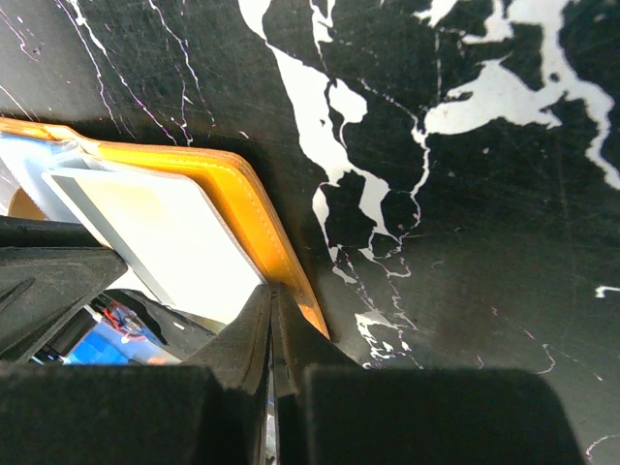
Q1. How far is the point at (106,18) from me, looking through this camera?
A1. 9.3 centimeters.

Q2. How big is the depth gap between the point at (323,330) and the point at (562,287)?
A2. 7.3 centimeters.

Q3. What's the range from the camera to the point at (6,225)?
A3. 16.0 centimeters.

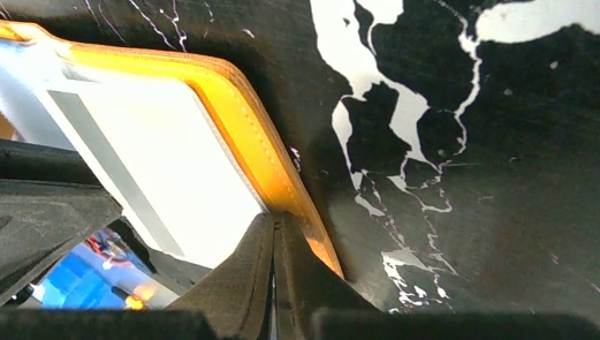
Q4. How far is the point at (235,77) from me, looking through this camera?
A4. 10.3 centimeters.

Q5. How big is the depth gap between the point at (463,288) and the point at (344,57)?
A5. 4.1 centimeters.

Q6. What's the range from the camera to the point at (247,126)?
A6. 11.2 centimeters.

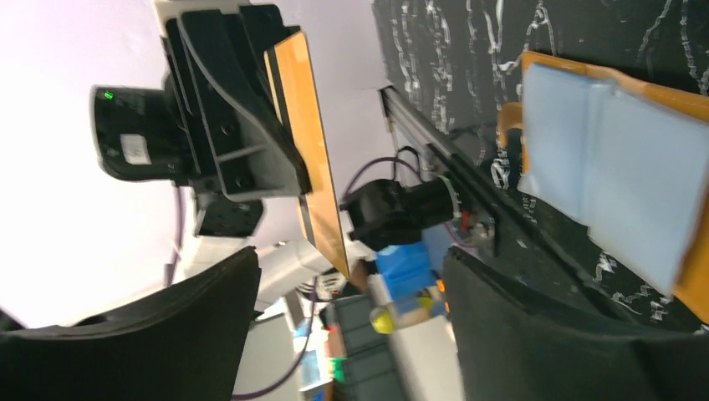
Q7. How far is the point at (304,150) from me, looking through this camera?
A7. 14.1 centimeters.

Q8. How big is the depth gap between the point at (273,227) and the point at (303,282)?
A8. 30.4 centimeters.

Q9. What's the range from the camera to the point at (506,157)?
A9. 33.1 centimeters.

